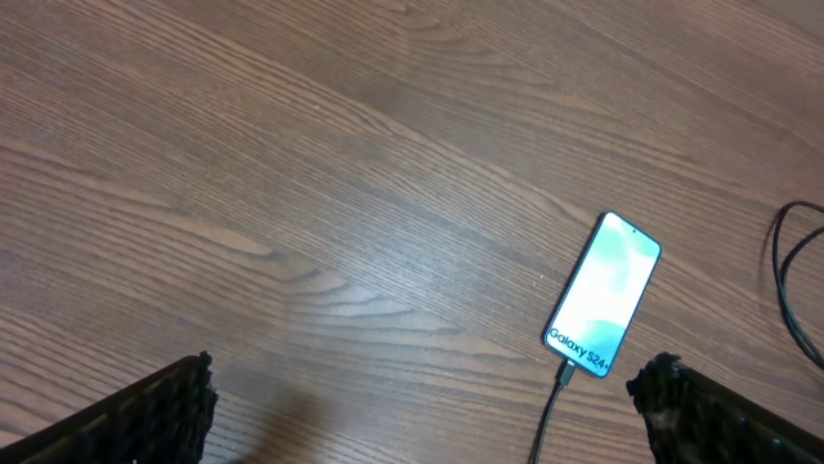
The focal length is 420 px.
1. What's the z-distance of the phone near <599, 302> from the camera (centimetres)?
41.7
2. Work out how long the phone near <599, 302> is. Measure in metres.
0.154
